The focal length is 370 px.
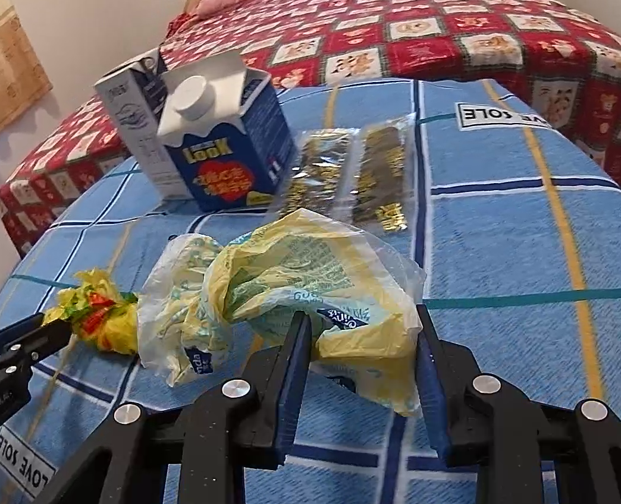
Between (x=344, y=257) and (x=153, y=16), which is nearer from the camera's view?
(x=344, y=257)

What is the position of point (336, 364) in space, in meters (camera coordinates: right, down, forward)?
(0.007, 0.034, 0.108)

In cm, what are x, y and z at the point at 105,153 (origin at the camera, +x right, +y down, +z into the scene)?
(-40.3, -18.1, 61.5)

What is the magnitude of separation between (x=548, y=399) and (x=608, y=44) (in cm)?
56.2

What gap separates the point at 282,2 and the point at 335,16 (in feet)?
2.534

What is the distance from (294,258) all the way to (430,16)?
0.569 m

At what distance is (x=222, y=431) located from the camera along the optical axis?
0.065 metres

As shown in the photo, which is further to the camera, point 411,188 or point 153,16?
point 153,16

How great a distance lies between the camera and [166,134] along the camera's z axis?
0.244 metres

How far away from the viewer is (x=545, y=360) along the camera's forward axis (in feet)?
0.409

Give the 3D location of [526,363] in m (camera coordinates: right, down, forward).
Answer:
(0.088, 0.048, 0.128)

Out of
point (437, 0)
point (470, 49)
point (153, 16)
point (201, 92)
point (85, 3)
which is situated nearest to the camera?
point (201, 92)

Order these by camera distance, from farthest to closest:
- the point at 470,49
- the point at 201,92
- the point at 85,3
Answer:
the point at 85,3 > the point at 470,49 > the point at 201,92

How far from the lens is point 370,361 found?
102 millimetres

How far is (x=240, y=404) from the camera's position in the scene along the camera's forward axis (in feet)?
0.242

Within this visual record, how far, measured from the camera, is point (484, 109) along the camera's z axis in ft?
0.799

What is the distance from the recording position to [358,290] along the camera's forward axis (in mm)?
120

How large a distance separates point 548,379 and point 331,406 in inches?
3.64

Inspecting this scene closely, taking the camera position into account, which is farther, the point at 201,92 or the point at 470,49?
the point at 470,49

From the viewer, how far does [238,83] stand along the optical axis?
0.227 m

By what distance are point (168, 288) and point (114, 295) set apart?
0.086 metres

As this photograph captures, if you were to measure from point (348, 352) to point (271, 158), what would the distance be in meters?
0.191

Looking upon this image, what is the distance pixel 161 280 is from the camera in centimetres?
16.4
